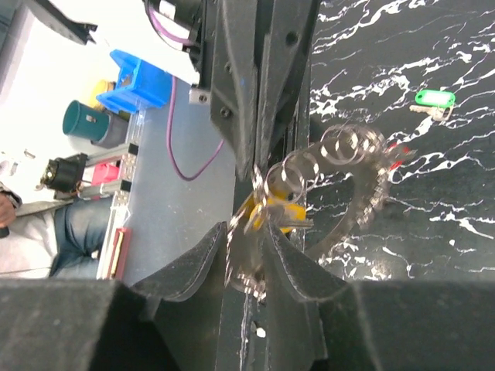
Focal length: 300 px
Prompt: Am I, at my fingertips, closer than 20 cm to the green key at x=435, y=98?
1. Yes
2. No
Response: 2.

